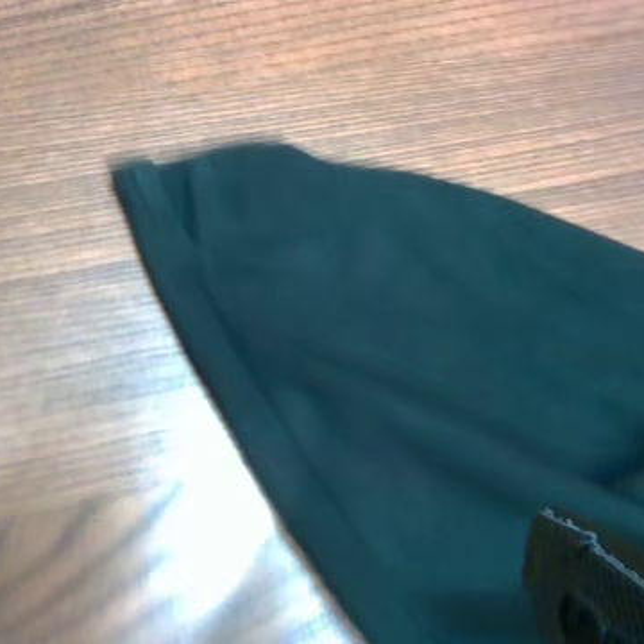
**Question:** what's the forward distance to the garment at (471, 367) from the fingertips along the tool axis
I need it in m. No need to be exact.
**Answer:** 0.14 m forward.

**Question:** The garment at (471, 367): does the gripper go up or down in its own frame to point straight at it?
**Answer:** Move down.

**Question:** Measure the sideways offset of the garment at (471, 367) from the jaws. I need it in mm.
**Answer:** It's 91 mm right.

